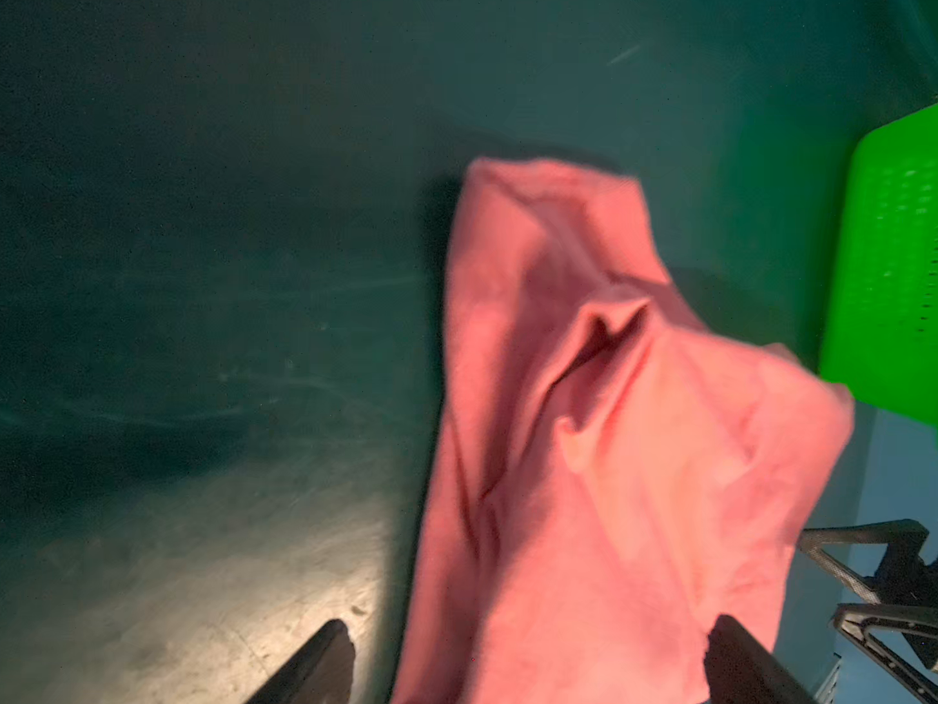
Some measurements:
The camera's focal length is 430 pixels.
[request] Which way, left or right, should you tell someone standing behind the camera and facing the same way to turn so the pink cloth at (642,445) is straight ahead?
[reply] right
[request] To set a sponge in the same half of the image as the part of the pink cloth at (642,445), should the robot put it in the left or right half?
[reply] right
